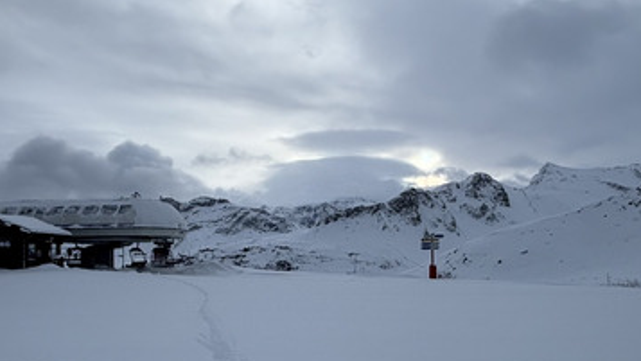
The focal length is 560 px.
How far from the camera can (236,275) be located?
106 feet

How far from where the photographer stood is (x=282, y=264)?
71.4m

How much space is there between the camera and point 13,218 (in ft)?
95.4

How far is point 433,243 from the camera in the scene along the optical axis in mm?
31146

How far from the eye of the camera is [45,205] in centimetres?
3810

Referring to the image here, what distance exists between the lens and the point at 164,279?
90.2 feet

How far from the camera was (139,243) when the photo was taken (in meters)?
37.6

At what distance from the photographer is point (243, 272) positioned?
116 ft
